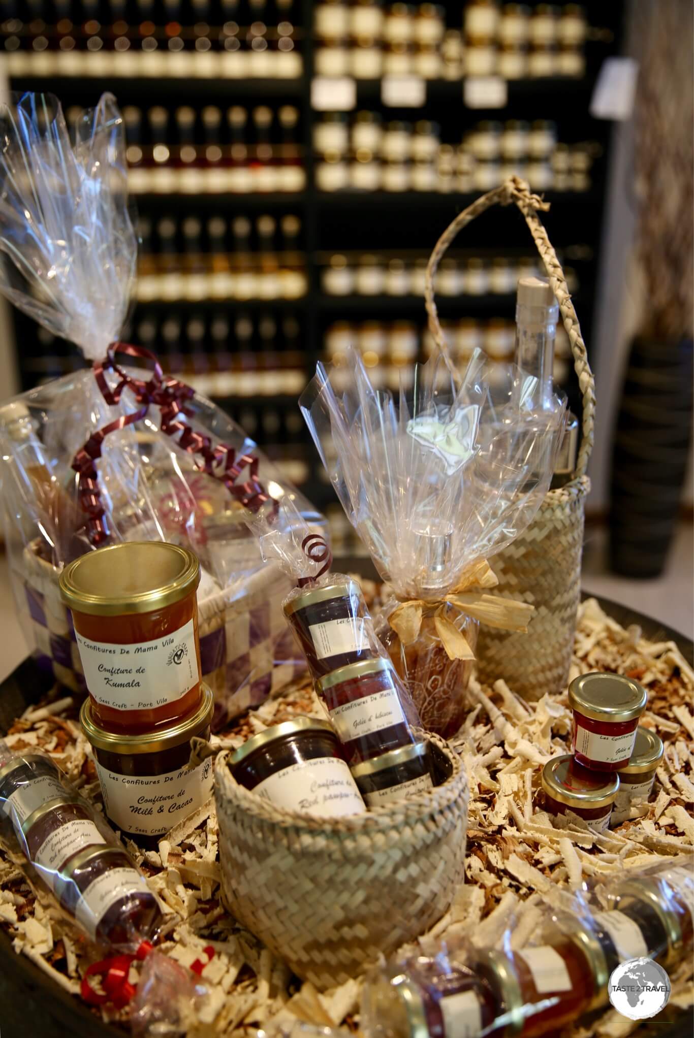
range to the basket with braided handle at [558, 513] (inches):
36.9
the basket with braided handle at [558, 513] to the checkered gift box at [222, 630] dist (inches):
9.5
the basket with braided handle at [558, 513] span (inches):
14.0
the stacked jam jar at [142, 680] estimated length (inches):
7.1
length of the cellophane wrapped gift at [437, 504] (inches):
9.5
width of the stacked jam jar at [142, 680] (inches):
2.7
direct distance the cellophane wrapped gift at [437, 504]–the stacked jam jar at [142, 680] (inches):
8.7
